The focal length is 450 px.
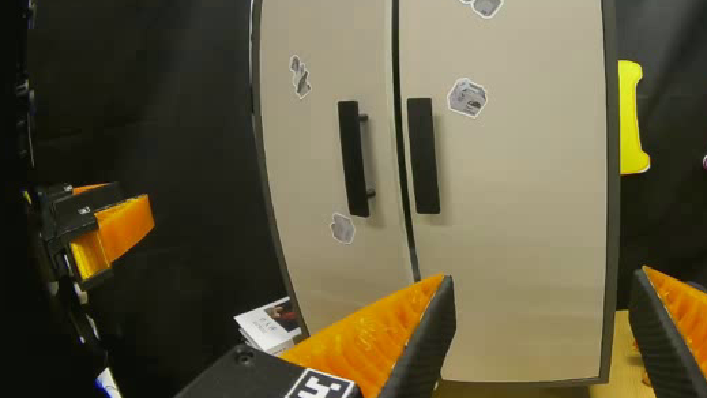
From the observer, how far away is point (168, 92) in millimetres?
901

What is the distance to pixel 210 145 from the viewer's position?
0.934 m

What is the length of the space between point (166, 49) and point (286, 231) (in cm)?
62.8

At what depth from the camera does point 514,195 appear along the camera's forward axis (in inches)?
14.38

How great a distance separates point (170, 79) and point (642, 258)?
1.160 metres

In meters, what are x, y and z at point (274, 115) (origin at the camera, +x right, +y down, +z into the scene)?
(-0.094, -0.101, 0.490)

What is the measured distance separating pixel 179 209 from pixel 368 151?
2.308 ft

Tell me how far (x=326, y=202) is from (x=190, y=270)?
67.8 centimetres

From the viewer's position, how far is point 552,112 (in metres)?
0.328

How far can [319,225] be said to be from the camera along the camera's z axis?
488 mm

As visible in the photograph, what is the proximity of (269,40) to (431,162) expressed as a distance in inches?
10.07

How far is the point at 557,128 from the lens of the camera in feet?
1.084

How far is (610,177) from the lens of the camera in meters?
0.324

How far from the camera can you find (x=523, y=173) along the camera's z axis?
1.166ft

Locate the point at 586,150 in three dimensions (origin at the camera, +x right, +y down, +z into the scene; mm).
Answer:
(193, -43, 326)

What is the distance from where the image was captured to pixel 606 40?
0.946ft

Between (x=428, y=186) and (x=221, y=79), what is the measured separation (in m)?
0.675

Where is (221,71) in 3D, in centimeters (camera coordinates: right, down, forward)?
(-30.4, -28.2, 89.0)
